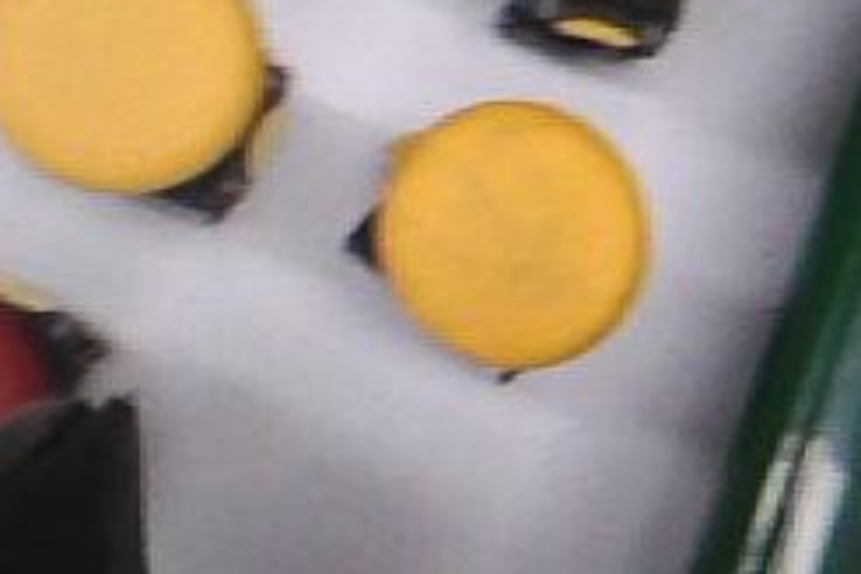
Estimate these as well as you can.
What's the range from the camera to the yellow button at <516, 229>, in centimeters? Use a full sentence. The camera sees the yellow button at <516, 229> at a depth of 23.8 cm.
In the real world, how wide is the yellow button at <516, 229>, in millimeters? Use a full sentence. Edge to edge, the yellow button at <516, 229> spans 37 mm.
